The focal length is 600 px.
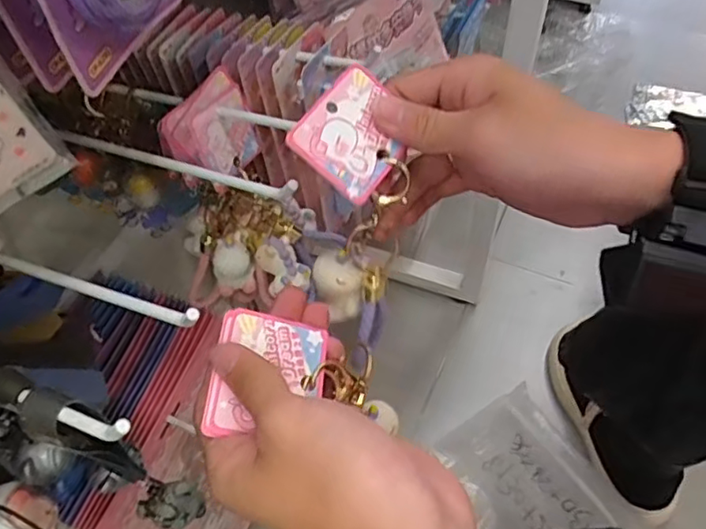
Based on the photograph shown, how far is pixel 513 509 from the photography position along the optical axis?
2.675 ft

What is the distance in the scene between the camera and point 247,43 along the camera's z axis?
0.407 m

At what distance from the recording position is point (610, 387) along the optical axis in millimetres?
638

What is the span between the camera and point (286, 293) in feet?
1.015

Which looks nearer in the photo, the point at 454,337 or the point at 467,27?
the point at 467,27

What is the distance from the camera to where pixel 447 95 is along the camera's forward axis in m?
0.304

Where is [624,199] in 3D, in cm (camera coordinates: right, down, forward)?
(12.7, -3.0, 27.9)

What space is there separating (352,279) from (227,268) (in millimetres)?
139

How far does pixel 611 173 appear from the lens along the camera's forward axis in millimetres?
272

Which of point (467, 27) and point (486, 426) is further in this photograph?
point (486, 426)

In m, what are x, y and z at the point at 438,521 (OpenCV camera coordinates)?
(0.030, 0.090, 0.210)

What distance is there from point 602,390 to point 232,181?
49.8 cm

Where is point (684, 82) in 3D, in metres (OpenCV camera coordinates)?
(0.701, -0.385, 1.263)

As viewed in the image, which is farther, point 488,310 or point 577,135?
point 488,310

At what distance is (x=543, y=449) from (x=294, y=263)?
49.6 cm

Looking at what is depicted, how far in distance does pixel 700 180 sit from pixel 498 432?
2.109 ft

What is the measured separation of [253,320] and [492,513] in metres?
0.643

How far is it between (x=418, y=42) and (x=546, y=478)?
550 mm

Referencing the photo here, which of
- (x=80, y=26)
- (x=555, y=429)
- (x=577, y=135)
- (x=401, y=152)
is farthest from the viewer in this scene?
(x=555, y=429)

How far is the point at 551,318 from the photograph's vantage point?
3.055 feet

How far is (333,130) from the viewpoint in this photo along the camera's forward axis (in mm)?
298

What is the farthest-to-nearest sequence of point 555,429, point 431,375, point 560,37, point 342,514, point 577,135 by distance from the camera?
point 560,37 > point 431,375 > point 555,429 > point 577,135 > point 342,514

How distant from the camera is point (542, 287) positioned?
927mm
